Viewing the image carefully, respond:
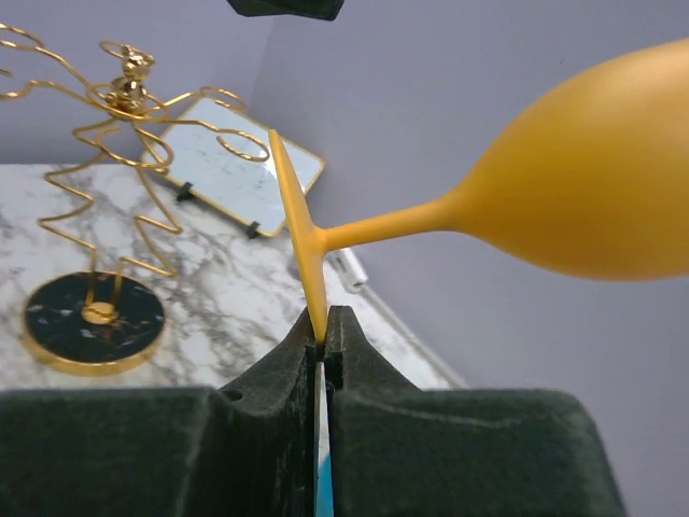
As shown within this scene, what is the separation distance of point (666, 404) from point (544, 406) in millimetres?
701

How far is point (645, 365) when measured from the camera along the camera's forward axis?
0.57 metres

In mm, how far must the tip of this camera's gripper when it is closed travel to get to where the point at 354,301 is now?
644

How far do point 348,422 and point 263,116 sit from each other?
1010 millimetres

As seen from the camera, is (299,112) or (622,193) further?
(299,112)

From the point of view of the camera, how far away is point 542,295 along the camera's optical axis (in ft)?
2.12

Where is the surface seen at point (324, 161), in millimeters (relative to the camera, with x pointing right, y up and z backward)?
(-45, 205, -875)

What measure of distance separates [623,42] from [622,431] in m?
0.53

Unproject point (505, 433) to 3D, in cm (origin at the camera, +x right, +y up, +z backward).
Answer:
(1.2, -1.3, -3.2)

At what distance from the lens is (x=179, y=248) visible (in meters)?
0.69

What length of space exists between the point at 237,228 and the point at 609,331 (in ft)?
2.10

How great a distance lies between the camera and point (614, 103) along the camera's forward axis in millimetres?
117

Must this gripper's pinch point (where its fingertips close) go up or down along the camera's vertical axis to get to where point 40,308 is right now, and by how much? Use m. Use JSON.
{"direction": "down", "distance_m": 0.037}

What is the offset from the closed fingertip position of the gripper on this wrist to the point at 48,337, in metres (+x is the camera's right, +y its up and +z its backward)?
(-0.319, -0.066, -0.309)

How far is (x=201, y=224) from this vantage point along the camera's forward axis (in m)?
0.77

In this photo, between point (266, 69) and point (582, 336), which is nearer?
point (582, 336)

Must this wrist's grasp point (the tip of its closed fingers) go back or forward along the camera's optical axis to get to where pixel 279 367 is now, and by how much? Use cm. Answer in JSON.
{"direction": "back", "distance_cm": 5.9}

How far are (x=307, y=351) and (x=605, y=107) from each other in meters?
0.11

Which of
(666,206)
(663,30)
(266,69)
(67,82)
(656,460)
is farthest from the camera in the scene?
(266,69)

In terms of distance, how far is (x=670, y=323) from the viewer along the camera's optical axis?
550mm

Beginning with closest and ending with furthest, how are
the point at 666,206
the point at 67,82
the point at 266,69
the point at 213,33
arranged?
the point at 666,206 < the point at 67,82 < the point at 213,33 < the point at 266,69

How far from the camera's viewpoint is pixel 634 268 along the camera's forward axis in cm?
12.8

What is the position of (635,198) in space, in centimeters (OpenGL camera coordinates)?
(8.0, 1.7, -11.6)

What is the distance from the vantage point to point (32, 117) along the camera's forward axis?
27.04 inches

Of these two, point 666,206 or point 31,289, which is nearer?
point 666,206

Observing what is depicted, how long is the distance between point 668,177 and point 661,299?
1.813 ft

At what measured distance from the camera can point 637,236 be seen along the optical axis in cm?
12.1
